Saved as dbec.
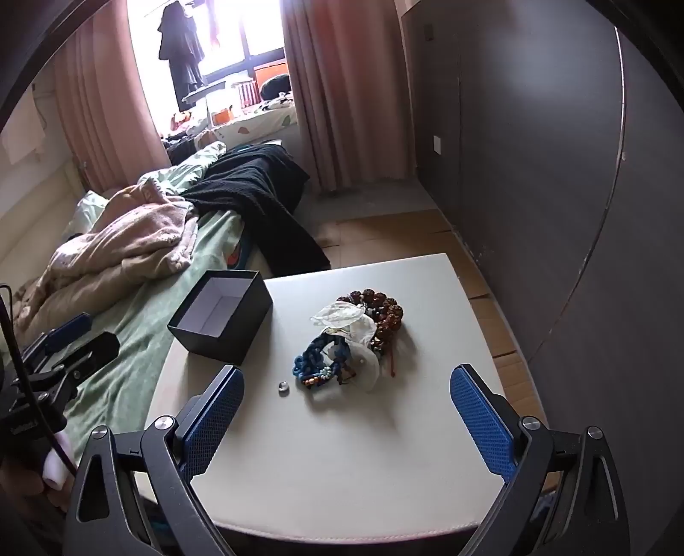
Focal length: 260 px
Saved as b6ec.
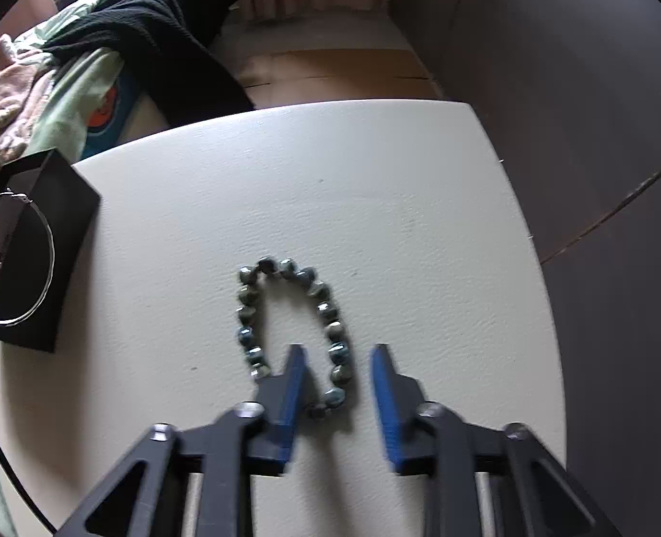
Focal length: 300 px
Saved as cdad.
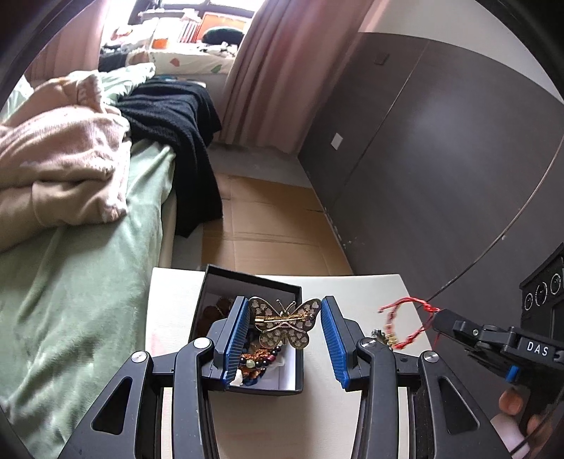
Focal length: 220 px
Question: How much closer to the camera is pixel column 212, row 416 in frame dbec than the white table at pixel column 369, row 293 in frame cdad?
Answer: 26.0 centimetres

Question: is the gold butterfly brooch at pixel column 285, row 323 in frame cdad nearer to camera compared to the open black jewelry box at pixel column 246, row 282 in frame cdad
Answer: Yes

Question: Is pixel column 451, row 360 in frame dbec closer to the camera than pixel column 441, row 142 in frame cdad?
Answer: Yes

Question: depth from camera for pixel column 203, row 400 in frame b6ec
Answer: 11.4 centimetres

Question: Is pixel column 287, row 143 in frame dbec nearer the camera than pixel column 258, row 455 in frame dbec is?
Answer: No

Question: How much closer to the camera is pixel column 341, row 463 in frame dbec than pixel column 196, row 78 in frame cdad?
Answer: 78.1 centimetres

